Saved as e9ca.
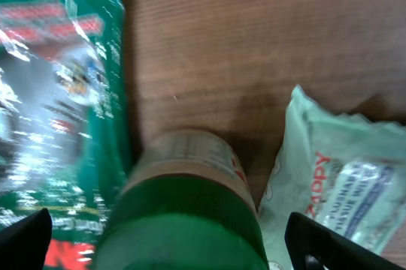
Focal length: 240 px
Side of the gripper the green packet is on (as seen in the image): left
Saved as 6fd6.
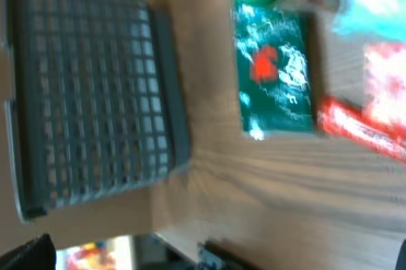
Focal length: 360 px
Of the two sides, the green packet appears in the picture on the right.
